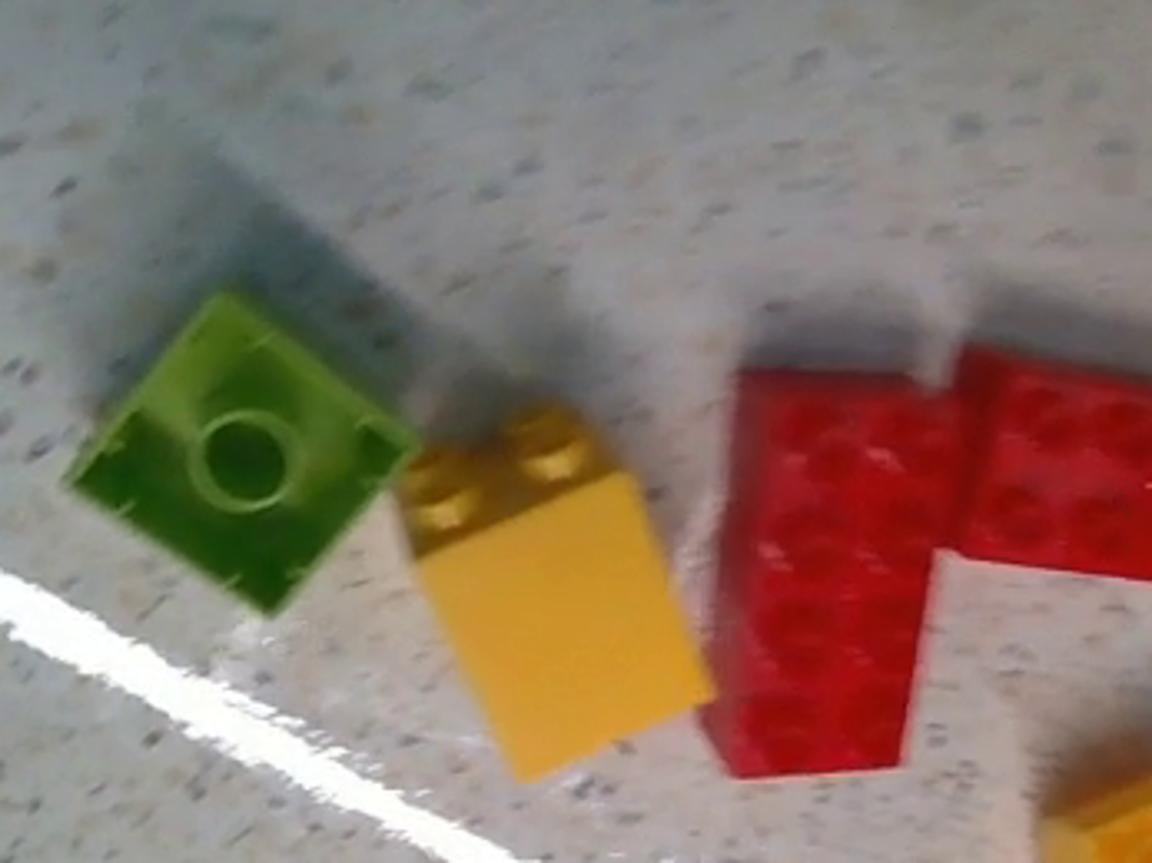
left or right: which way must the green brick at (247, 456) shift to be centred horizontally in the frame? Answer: Right.
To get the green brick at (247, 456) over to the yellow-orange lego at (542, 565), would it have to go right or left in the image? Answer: Right.
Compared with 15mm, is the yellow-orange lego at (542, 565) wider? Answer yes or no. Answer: Yes.
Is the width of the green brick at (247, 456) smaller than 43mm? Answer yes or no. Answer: Yes.
